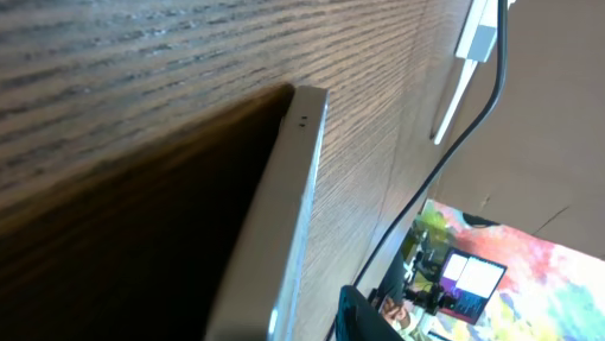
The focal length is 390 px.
Quick one: depth of point (344, 131) (centimeters)?
14.0
what depth is point (341, 256) at
In centimeters, please.
22.5
What depth would a depth sensor at the camera report for point (221, 250) (centimeters)?
8.9
Point (575, 84) vs point (383, 79): is the first one farther from the camera?
yes
Is point (335, 181) set back farther from the camera than point (546, 33)?
no
What is the distance between point (341, 256) and point (575, 84), measured point to point (centimeters)?
63.4
Tell me how far it is between point (344, 131) and point (221, 250). In centimeters, please.
6.9
How far would I have to move to get from point (335, 181) to point (546, 33) in a straight line (centimeters)?
65.9
